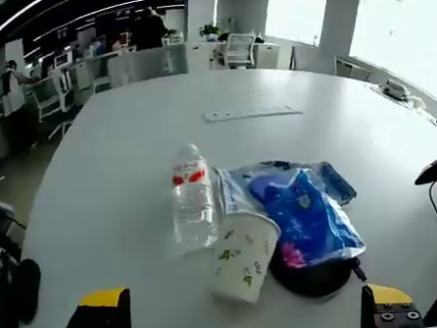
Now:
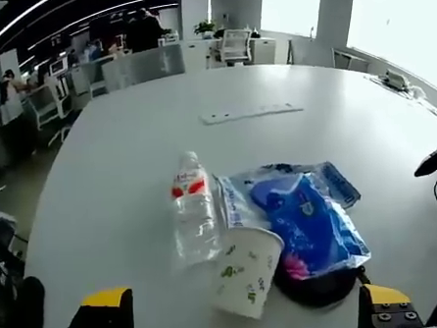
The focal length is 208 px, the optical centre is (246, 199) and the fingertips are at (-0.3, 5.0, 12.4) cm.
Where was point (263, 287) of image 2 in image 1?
[259, 271]
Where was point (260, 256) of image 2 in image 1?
[256, 241]
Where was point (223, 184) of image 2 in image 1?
[223, 176]
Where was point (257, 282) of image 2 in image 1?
[253, 265]
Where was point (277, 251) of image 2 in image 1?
[274, 238]
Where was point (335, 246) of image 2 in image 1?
[330, 238]
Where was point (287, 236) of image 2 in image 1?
[284, 226]
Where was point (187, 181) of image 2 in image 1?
[188, 170]
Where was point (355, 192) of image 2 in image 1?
[351, 190]
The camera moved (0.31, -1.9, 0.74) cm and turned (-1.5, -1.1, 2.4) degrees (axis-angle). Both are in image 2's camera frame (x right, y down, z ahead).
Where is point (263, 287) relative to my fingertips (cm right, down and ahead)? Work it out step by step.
Match in image 1: (259, 271)
Lens distortion: too large to triangulate
Depth by eye ≈ 17.6 cm
Right of the camera ≈ 1.5 cm
Down from the camera ≈ 8.0 cm
Offset = (right, down, depth) - fingertips = (1.5, 8.0, 17.6) - (-0.3, 5.0, 12.4) = (1.8, 3.0, 5.2) cm
Would closing now pinch that exact spot? no
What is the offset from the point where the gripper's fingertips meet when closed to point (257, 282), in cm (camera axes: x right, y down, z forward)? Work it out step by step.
Match in image 1: (253, 265)
Lens distortion: too large to triangulate
Depth by eye ≈ 17.4 cm
Right of the camera ≈ 1.0 cm
Down from the camera ≈ 7.4 cm
Offset = (right, down, depth) - fingertips = (1.0, 7.4, 17.4) - (-0.3, 5.0, 12.4) = (1.3, 2.4, 5.0) cm
Would closing now pinch that exact spot? no
